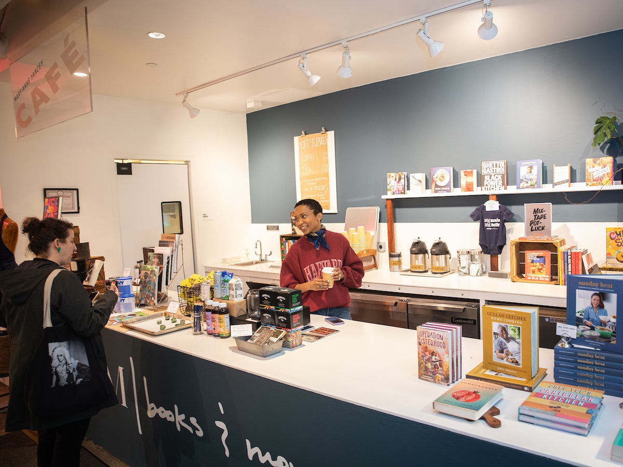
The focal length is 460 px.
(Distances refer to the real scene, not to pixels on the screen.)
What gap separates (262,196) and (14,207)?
2.77 metres

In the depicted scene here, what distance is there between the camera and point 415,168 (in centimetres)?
458

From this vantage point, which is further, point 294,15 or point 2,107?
point 2,107

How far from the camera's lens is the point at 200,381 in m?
2.27

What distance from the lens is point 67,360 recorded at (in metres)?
2.10

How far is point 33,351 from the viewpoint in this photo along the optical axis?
6.76ft

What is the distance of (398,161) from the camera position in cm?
470

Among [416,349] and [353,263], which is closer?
[416,349]

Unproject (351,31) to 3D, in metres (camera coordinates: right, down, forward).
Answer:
(0.28, -1.43, 3.25)

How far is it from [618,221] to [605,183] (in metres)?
0.34

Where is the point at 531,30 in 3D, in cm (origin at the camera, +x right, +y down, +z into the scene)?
(162, -149, 338)

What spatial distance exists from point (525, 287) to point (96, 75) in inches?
155

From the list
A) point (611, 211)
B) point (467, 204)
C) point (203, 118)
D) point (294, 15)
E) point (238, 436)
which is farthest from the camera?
point (203, 118)

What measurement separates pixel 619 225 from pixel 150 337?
3.49 meters

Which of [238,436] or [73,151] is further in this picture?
[73,151]

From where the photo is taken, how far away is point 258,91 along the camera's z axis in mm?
4820

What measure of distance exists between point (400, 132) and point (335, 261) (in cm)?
217

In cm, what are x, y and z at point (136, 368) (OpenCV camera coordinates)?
(-102, 79, 268)

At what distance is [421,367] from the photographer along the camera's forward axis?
181 centimetres

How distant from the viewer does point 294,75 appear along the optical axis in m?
4.32

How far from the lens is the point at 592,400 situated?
1.46 metres

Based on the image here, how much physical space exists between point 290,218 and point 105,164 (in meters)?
2.18

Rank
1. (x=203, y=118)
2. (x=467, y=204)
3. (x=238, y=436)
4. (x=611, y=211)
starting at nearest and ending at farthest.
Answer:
(x=238, y=436), (x=611, y=211), (x=467, y=204), (x=203, y=118)
